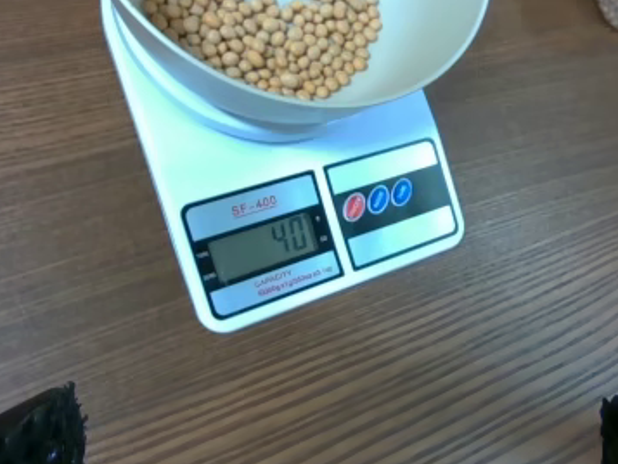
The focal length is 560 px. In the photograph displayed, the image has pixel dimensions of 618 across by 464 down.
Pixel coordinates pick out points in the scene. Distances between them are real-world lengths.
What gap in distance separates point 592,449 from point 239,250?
0.24m

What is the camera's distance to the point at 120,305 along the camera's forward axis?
268 mm

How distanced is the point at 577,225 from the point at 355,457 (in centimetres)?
20.1

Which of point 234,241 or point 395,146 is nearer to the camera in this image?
point 234,241

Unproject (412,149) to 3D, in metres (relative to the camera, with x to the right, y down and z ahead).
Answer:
(0.057, -0.045, 0.301)

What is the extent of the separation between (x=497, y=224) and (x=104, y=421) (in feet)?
0.77

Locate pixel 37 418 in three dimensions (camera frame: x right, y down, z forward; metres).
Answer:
(-0.040, 0.027, 0.086)

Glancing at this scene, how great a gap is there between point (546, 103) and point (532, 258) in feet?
0.35

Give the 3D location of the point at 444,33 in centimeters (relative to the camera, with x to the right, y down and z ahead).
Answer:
(5.9, -8.6, 23.8)

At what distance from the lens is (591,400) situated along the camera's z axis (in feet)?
1.08

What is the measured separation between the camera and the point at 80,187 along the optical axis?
27.2 cm

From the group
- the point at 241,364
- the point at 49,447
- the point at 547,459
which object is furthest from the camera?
the point at 547,459

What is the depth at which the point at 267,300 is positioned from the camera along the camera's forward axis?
0.892 ft

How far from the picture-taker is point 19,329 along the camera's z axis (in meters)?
0.26

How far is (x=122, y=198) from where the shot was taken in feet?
0.91

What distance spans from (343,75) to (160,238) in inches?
4.65

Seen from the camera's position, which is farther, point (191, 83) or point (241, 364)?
point (241, 364)

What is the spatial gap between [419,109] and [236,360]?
0.16 m

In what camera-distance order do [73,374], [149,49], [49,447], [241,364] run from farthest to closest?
[241,364], [73,374], [149,49], [49,447]

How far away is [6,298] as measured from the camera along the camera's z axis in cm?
25.6

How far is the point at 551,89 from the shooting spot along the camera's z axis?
36.1 centimetres

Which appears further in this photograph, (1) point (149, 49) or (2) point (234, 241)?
(2) point (234, 241)

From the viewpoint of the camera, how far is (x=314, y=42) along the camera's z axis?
266mm
